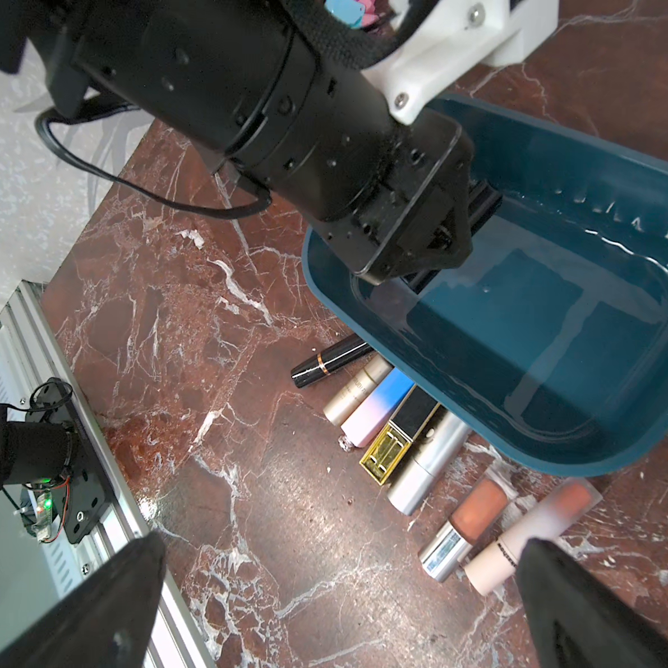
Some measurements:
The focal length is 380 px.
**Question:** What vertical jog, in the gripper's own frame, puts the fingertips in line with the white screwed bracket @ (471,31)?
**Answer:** 12.4 centimeters up

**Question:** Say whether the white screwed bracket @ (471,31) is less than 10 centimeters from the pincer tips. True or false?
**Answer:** false

